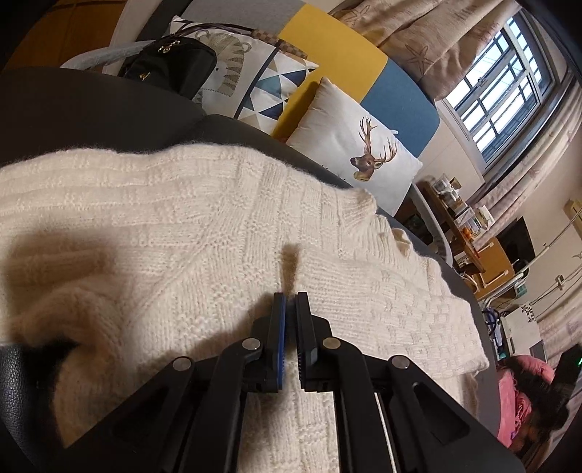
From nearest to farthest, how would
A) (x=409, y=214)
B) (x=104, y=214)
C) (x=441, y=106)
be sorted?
(x=104, y=214), (x=441, y=106), (x=409, y=214)

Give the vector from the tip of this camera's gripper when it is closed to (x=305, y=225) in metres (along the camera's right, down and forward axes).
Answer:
(0.013, -0.048, 0.031)

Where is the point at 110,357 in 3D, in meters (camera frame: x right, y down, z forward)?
(-0.076, 0.049, 0.064)

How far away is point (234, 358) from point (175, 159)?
0.413ft

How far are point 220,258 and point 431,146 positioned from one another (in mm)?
1363

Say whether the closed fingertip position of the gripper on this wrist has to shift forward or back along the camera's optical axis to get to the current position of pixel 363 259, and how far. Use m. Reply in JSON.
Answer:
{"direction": "forward", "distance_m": 0.052}

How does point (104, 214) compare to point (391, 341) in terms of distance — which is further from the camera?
point (391, 341)

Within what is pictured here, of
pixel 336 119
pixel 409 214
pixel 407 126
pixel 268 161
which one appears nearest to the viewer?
pixel 268 161

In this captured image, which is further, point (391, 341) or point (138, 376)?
point (391, 341)

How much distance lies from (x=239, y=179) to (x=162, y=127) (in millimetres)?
116

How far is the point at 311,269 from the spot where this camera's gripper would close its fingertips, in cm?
2.6

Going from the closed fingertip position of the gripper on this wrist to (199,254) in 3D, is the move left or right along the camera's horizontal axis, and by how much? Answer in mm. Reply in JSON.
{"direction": "left", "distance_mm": 44}

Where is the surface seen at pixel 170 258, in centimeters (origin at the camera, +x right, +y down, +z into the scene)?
(-5.7, 0.7, 9.8)

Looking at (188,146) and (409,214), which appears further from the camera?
(409,214)

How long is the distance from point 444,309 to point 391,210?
617 mm

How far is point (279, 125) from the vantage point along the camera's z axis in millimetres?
645

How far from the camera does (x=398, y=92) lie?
0.636 meters

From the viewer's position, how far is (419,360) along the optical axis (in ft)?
0.535

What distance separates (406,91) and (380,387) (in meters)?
0.971

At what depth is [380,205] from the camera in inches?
30.05

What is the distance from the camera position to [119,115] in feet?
0.477

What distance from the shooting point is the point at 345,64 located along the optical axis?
56.3cm

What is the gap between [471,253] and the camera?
2.838 ft

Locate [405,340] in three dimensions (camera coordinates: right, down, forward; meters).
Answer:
(0.104, 0.086, 0.165)

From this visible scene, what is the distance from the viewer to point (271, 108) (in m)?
0.561

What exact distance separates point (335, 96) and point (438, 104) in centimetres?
79.4

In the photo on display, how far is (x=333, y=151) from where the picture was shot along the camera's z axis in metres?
0.630
